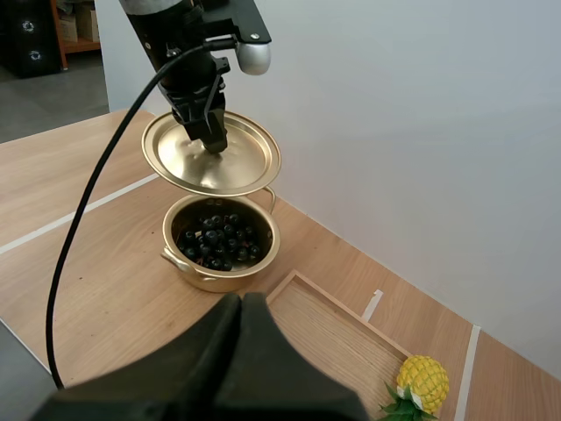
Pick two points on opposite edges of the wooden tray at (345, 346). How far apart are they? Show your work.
Physical size ≈ 20.0 cm
Edge pixels: (270, 294), (390, 385)
Apparent size = sqrt((390 - 270)^2 + (385 - 294)^2) = 151 px
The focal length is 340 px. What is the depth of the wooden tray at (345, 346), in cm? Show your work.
Depth = focal length * physical size / apparent size = 340 * 20.0 / 151 = 45.0 cm
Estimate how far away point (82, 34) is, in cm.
222.0
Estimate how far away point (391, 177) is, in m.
0.53
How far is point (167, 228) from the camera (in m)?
0.46
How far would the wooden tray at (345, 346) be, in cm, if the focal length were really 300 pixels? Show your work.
Depth = focal length * physical size / apparent size = 300 * 20.0 / 151 = 39.7 cm
